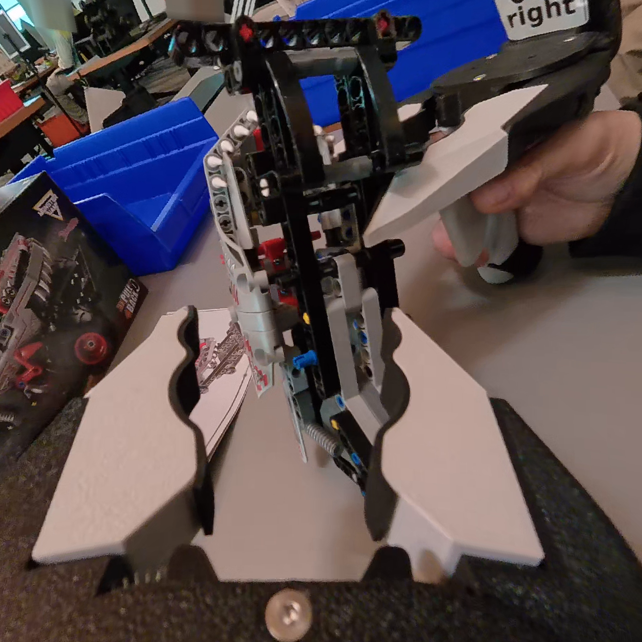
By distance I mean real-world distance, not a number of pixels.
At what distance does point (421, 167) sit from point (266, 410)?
174 mm

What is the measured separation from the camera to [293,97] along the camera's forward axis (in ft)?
0.390

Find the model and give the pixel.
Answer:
(305, 214)

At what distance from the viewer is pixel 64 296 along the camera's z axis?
0.310 meters

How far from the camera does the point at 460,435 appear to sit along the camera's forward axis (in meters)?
0.083

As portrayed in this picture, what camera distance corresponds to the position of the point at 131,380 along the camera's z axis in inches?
3.63

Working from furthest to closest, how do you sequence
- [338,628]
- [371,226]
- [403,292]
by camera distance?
[403,292], [371,226], [338,628]

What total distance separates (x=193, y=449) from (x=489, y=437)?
62 millimetres

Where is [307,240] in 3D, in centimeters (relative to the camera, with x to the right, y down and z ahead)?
(-0.5, -2.7, 13.8)

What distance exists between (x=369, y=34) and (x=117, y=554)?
0.512 ft

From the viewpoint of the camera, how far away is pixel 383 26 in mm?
134

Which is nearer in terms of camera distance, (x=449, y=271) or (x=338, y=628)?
(x=338, y=628)

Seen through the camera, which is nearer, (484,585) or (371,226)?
(484,585)

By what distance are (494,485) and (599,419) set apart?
161 millimetres

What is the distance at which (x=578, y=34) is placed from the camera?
7.79 inches

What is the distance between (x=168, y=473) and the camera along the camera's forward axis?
2.71 inches

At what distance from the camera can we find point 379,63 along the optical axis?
0.132m

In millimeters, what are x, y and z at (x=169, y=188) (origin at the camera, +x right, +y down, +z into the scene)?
(-224, -191, 564)
